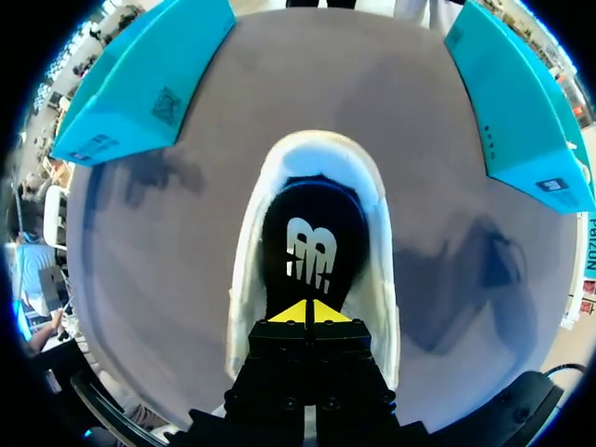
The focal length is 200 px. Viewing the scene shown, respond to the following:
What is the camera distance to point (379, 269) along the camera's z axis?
0.095 metres

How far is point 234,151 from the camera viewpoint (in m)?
0.189

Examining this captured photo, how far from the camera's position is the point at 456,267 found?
0.174 meters

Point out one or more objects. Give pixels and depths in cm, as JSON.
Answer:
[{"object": "black insole", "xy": [311, 244], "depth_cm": 10.8}]

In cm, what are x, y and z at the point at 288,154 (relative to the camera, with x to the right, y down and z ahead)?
(-0.8, -2.7, 6.7)

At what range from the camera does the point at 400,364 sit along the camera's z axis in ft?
0.576

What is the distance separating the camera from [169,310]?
0.192m

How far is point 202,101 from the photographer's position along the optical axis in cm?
19.3

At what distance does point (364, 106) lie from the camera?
182mm

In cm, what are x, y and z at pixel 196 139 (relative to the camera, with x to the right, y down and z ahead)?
(-13.9, -11.0, 19.2)

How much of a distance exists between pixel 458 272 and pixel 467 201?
0.270ft

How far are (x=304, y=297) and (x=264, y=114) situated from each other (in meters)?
0.191

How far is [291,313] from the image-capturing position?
96mm

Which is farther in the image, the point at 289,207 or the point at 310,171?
the point at 289,207

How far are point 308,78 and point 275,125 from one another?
7.8 centimetres

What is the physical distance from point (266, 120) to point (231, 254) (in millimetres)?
148

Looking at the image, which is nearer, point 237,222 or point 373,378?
point 373,378

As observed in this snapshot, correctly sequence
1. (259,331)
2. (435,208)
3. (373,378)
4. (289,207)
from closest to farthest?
(373,378) < (259,331) < (289,207) < (435,208)
